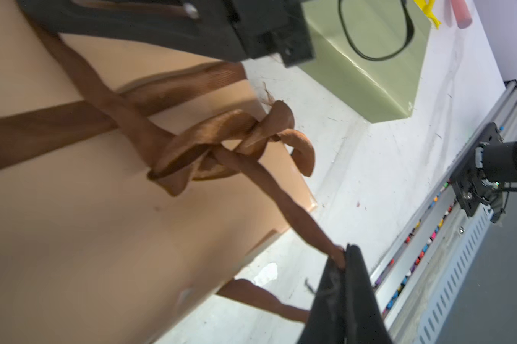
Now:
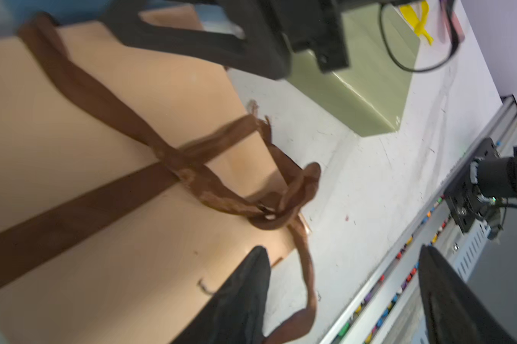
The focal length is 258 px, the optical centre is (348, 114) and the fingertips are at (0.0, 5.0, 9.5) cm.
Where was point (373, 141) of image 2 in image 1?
[382, 127]
